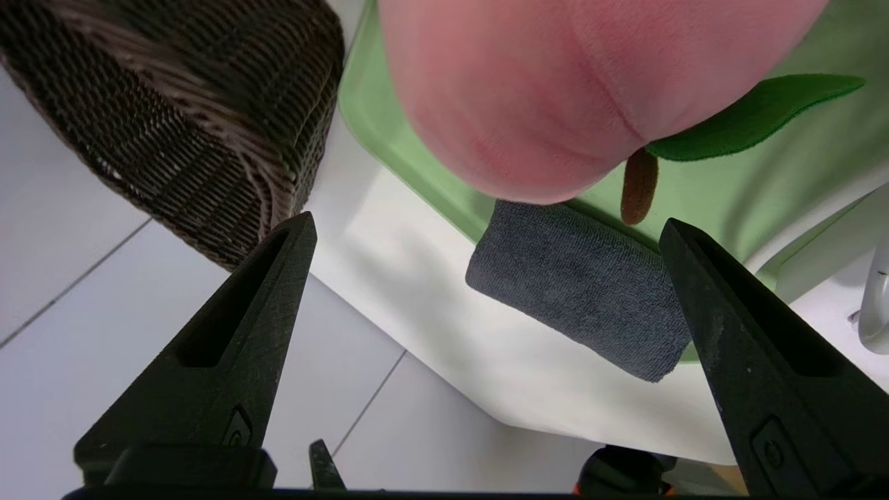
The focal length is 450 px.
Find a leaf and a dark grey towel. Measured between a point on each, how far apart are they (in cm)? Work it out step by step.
Leaf: pixel (742, 126), depth ≈ 11.6 cm
Dark grey towel: pixel (566, 269), depth ≈ 22.5 cm
Offset in the image plane ≈ 4.5 cm
Depth offset = 22.5 − 11.6 = 10.9 cm
Straight-line distance = √(offset in the image plane² + depth offset²) = √(4.5² + 10.9²) = 11.8 cm
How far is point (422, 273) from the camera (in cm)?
44.4
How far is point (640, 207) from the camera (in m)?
0.147
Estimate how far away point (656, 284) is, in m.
0.217
